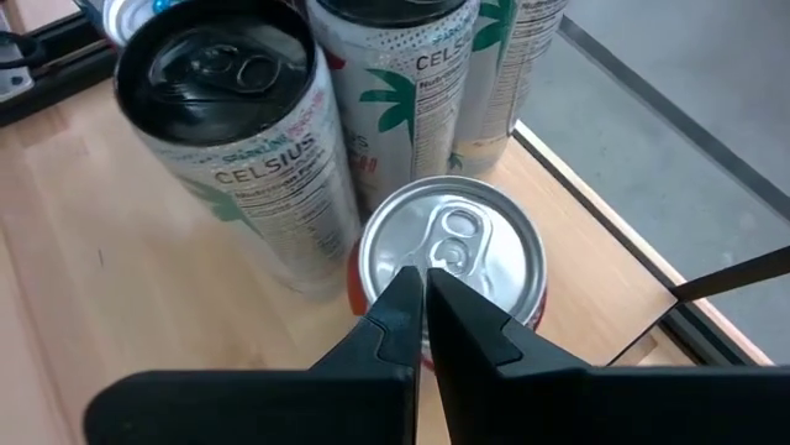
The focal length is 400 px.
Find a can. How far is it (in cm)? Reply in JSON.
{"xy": [224, 80], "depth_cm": 10.6}
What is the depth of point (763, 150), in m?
1.293
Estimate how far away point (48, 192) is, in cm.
32.2
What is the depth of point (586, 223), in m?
0.254
